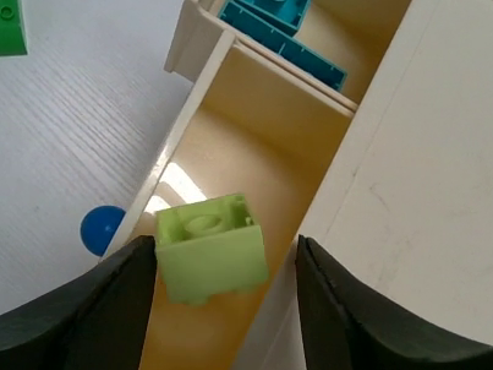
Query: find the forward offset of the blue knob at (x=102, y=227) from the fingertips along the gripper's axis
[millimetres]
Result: ~18 millimetres
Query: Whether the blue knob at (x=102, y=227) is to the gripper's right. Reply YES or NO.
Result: NO
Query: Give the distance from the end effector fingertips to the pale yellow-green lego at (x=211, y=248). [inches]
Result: ~0.5 inches
